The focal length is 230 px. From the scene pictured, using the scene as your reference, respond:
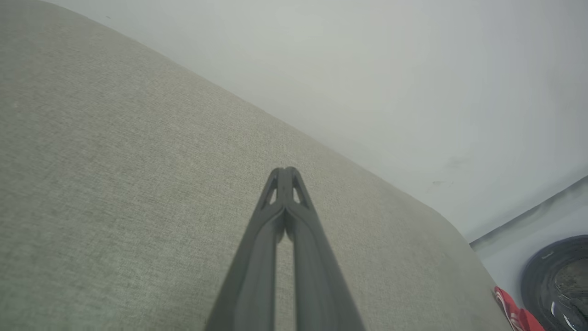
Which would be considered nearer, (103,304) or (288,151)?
(103,304)

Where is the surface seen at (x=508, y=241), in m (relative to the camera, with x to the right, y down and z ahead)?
(0.995, 0.388, 1.006)

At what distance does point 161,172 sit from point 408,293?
31.9 cm

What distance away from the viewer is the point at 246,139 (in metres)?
0.32

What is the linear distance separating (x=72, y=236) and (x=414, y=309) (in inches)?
13.58

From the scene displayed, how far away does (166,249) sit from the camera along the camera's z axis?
164mm

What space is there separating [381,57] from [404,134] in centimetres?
26.1

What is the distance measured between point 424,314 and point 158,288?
0.988 ft

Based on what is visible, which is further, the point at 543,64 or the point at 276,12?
the point at 543,64

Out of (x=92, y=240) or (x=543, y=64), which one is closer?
(x=92, y=240)

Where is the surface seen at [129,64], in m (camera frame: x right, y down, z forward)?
(-0.224, -0.128, 0.298)

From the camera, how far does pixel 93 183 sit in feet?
0.54

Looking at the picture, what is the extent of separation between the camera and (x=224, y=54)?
1.839 feet

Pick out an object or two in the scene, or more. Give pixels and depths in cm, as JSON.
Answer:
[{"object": "garment", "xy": [512, 314], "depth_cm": 40.6}]

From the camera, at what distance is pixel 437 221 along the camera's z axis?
0.54 metres

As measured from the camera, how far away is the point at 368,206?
379mm

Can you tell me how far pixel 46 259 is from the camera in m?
0.12

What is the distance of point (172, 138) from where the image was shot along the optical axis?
0.24 meters
